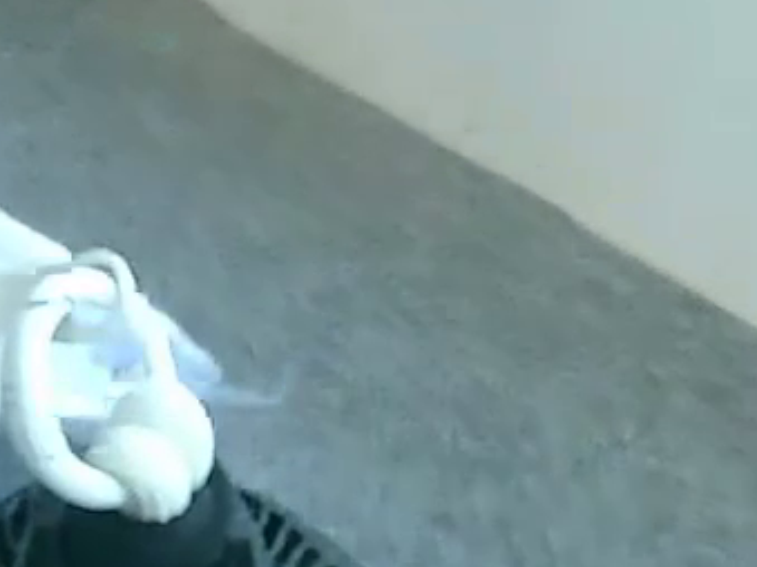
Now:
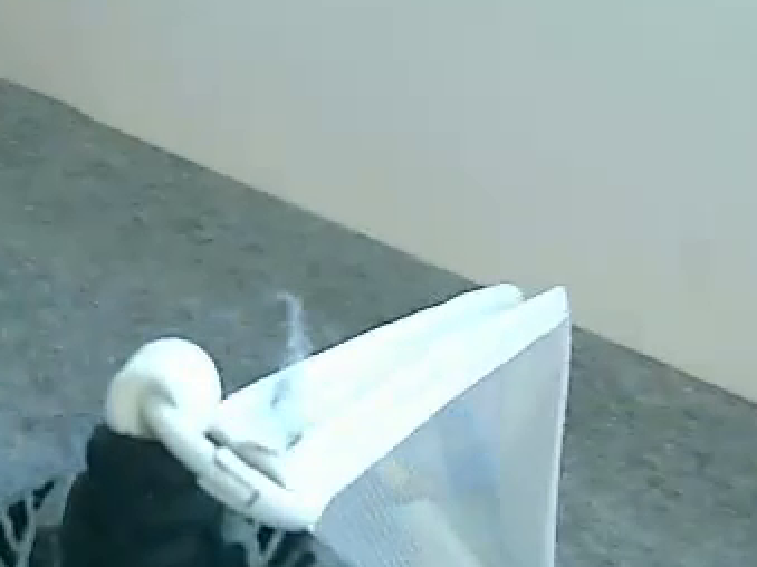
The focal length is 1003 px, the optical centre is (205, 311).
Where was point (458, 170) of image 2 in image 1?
out of view
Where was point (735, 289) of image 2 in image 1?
out of view
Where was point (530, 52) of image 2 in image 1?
out of view
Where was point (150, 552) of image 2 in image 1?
moved
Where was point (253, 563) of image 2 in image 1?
on the gripper
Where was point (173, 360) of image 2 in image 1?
moved
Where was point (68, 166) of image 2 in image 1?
[558, 284]
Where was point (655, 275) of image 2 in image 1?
out of view
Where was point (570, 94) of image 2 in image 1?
out of view
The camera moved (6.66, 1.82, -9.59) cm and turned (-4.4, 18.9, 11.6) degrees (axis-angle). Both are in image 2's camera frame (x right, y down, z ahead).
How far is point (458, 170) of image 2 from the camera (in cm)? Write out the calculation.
Match in image 1: out of view, so can't triangulate
Estimated depth: about 52.0 cm
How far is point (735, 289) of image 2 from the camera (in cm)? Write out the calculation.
Match in image 1: out of view, so can't triangulate
Estimated depth: about 48.5 cm
